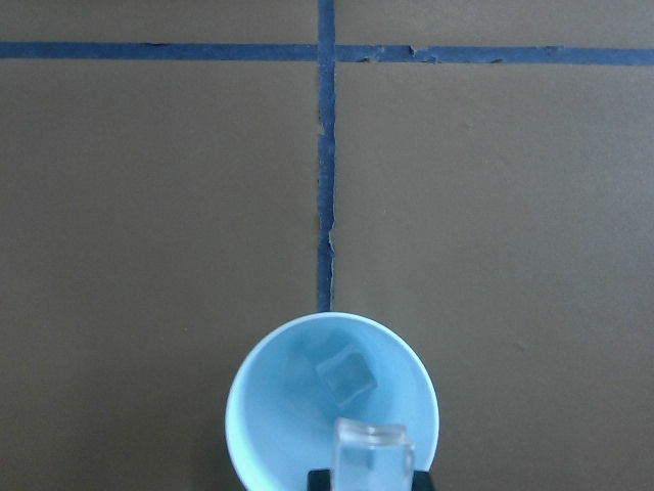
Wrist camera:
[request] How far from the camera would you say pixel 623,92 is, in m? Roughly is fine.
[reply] 0.27 meters, roughly.
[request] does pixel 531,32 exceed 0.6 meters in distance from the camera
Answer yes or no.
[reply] no
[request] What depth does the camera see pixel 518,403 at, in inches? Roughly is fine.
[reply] Approximately 10 inches.
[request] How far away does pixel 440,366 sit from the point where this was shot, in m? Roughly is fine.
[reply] Estimated at 0.26 meters.
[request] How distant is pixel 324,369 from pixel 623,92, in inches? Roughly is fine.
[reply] About 9 inches.
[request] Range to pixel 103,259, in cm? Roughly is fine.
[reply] 26 centimeters from the camera.
